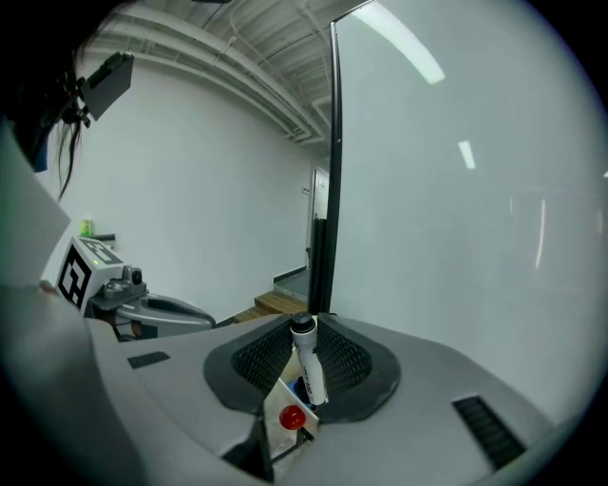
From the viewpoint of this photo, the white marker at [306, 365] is 0.3 feet away.
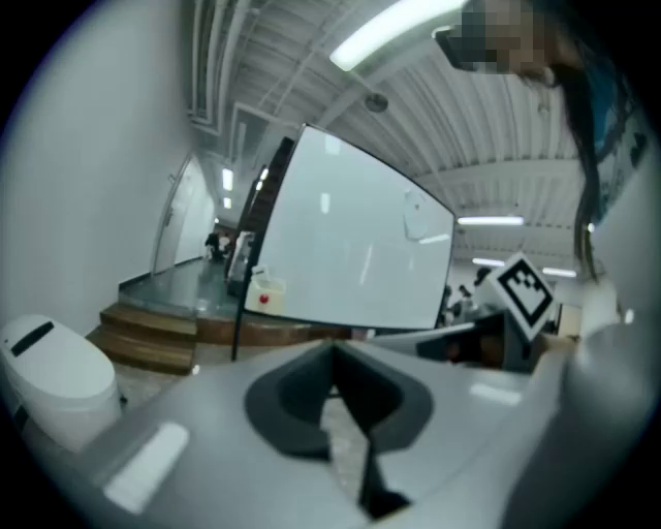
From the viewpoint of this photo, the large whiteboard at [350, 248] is 2.3 feet away.
